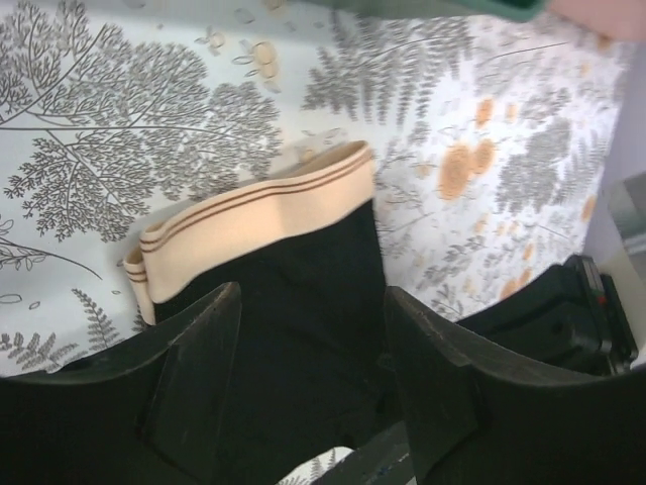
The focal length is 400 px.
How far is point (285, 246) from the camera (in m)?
0.220
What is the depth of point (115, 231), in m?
0.172
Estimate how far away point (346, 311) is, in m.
0.268
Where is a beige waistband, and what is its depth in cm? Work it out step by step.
Position in the image: (240, 221)
Edges: (132, 286), (370, 153)
Size in pixels = √((370 − 132)² + (286 − 153)²) = 273 px
True size ≈ 13.9 cm
Distance = focal length × true size ÷ size in pixels = 400 × 13.9 ÷ 273 = 20.4 cm
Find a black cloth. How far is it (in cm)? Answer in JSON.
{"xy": [310, 391], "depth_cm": 27.6}
